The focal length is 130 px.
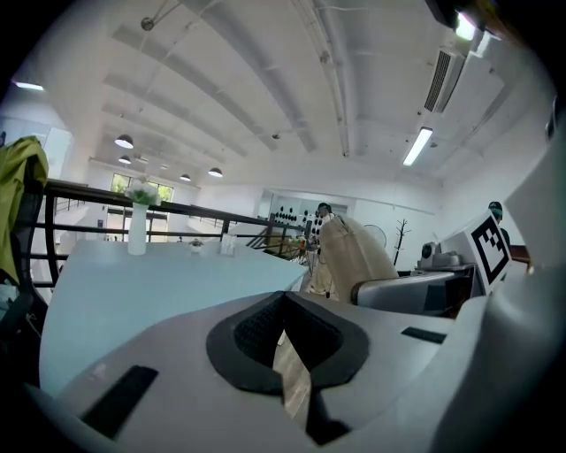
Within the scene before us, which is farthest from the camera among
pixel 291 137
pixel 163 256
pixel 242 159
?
pixel 242 159

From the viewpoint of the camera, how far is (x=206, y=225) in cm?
541.3

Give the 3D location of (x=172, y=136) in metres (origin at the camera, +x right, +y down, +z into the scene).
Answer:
(-3.944, -3.119, 3.397)

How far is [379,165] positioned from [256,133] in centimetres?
381.7

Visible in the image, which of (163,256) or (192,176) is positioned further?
(192,176)

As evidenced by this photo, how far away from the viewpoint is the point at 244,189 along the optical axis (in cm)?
512.1

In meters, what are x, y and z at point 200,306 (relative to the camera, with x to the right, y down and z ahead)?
(-0.238, 0.235, 0.308)

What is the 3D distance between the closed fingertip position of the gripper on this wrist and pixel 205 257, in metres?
0.75

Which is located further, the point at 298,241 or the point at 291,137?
the point at 291,137

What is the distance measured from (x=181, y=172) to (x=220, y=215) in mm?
6369

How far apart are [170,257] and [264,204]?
5.40m

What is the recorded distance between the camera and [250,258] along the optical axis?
87.8 cm

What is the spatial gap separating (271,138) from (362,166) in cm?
300.8

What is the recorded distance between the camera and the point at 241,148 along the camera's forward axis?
4622 mm

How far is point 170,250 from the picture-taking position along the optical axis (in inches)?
24.09

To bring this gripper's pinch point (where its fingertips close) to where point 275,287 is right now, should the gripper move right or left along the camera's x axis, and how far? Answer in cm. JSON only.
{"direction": "left", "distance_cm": 4.5}

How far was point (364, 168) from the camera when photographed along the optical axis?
10.946 feet

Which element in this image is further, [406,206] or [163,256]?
[406,206]

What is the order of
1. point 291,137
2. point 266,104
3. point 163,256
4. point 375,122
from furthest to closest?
point 291,137
point 266,104
point 375,122
point 163,256

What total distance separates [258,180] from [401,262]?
514.5 cm

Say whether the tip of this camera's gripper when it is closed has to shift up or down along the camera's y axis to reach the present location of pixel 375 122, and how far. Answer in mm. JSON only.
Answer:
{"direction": "up", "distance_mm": 2204}

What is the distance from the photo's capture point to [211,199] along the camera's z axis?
5827 mm

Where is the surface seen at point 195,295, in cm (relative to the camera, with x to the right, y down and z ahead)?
(-28.2, 22.5, 34.8)

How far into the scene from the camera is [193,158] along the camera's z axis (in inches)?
197.38

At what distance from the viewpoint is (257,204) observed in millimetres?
5017

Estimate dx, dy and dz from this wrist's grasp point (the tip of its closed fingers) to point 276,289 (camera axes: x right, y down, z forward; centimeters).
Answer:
(-4.0, 22.4, 41.9)

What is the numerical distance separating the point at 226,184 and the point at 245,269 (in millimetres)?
5784
